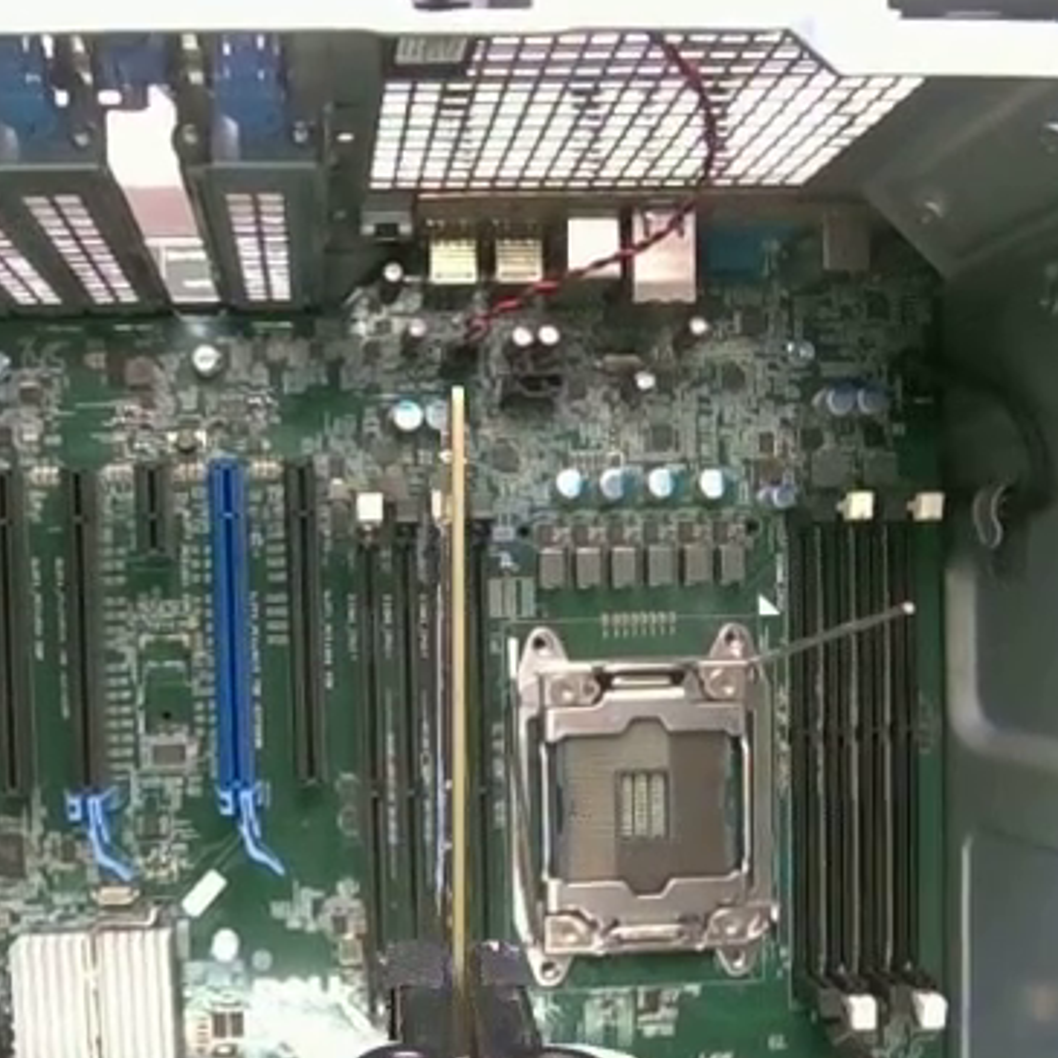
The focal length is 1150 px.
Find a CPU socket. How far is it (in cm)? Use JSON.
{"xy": [644, 804], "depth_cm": 32.8}
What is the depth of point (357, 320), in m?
0.323
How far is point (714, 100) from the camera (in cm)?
23.9
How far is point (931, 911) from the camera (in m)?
0.335
